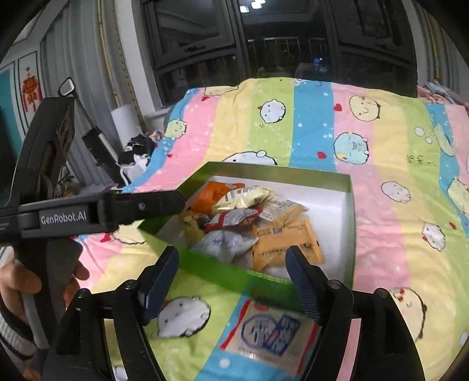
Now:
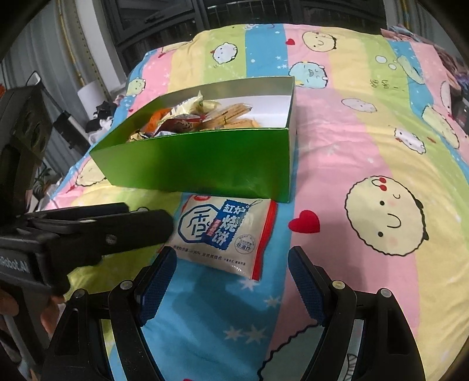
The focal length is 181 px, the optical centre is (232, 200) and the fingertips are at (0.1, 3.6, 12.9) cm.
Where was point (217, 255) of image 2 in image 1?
[275, 359]
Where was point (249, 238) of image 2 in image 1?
[300, 349]
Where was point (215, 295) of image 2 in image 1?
out of view
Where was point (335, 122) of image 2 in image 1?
[375, 221]
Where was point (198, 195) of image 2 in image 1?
[257, 304]
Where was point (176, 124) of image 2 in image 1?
[235, 219]
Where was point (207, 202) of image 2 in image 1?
[266, 313]
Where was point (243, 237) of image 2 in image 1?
[296, 348]
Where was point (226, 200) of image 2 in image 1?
[282, 315]
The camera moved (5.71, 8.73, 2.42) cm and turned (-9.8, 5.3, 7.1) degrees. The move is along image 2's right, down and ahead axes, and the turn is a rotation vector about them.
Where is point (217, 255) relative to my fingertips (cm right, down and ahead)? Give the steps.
In image 1: (275, 359)
Lens distortion: too large to triangulate
Depth by eye ≈ 12.7 cm
Right of the camera = (x − centre x) × depth ÷ focal length = (217 − 232) × 12.7 ÷ 181 = -1.1 cm
Down from the camera = (y − centre y) × depth ÷ focal length = (255 − 200) × 12.7 ÷ 181 = 3.9 cm
Offset = (right, down, depth) − fingertips = (-1.1, 3.9, 12.7) − (0.1, 3.6, 12.9) = (-1.2, 0.3, -0.2) cm
Would the fingertips close on that exact spot? yes
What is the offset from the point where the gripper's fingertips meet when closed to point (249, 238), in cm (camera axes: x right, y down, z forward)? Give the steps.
In image 1: (300, 349)
Lens distortion: too large to triangulate
Depth by eye ≈ 13.1 cm
Right of the camera = (x − centre x) × depth ÷ focal length = (249 − 232) × 13.1 ÷ 181 = 1.2 cm
Down from the camera = (y − centre y) × depth ÷ focal length = (238 − 200) × 13.1 ÷ 181 = 2.8 cm
Offset = (right, down, depth) − fingertips = (1.2, 2.8, 13.1) − (0.1, 3.6, 12.9) = (1.1, -0.8, 0.2) cm
Would the fingertips close on that exact spot? yes
